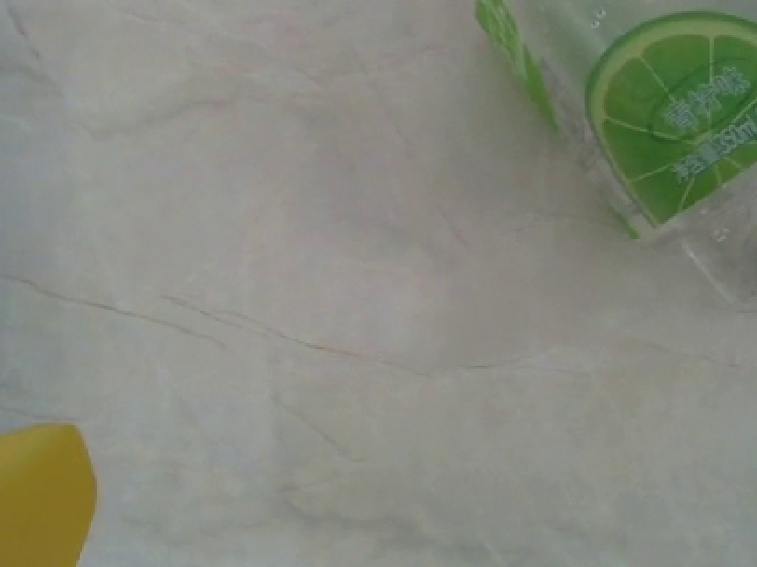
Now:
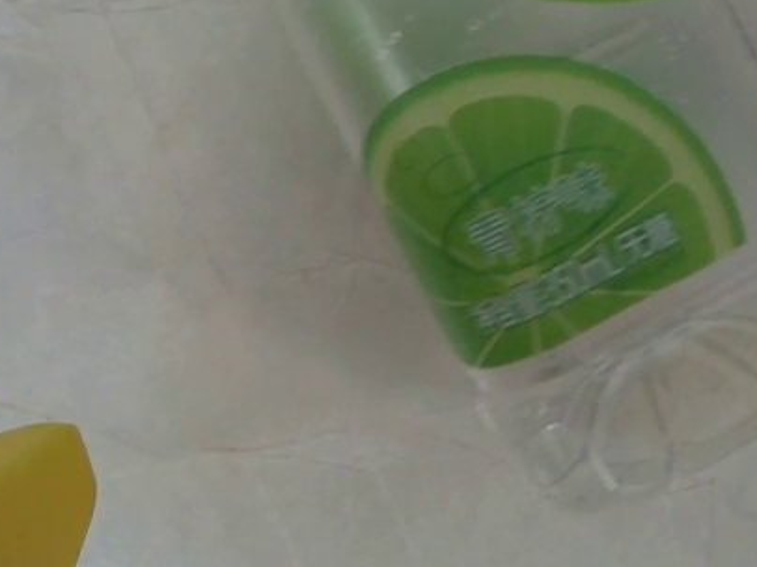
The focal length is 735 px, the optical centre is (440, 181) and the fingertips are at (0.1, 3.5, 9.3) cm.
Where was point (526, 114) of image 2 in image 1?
[688, 44]
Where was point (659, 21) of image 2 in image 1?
out of view
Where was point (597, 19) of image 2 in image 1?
out of view
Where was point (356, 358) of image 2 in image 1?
[564, 287]
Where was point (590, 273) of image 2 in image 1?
[744, 131]
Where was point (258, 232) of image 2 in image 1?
[482, 204]
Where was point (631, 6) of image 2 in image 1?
out of view
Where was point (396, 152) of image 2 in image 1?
[611, 80]
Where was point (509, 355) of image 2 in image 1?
[702, 192]
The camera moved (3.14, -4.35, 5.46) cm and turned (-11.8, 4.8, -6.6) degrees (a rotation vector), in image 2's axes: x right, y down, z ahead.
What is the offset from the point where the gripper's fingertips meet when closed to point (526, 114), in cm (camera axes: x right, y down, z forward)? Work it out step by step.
In image 1: (688, 44)
Lens distortion: small
With the camera's turn undone = (688, 44) rotated by (11.8, -4.8, 6.6) degrees = (656, -87)
Shift in y = -87 - 114 = -201 px
Pixels from centre = -87 - 181 = -268 px
Depth = (focal length · move down - pixels from centre · move ahead) / shift = (735 · (-4.35) - (-268) · 5.46) / (-201) = (-3197.25 - (-1463.28)) / (-201) = -1733.97 / (-201) = 8.6 cm
Right of the camera = (x - centre x) · depth / focal length = (526 - 440) · 8.6 / 735 = 1.0 cm
Down from the camera = (y - centre y) · depth / focal length = (114 - 181) · 8.6 / 735 = -0.8 cm
Offset = (right, down, depth) - fingertips = (1.0, -0.8, 8.6) - (0.1, 3.5, 9.3) = (0.9, -4.3, -0.7) cm
Between the fingers? no
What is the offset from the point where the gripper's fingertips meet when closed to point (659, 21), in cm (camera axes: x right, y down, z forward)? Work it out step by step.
In image 1: out of view, so can't triangulate
Depth by eye ≈ 8.8 cm
Right of the camera = (x - centre x) · depth / focal length = (659 - 440) · 8.8 / 735 = 2.6 cm
Down from the camera = (y - centre y) · depth / focal length = (21 - 181) · 8.8 / 735 = -1.9 cm
Offset = (right, down, depth) - fingertips = (2.6, -1.9, 8.8) - (0.1, 3.5, 9.3) = (2.5, -5.4, -0.5) cm
Between the fingers? no
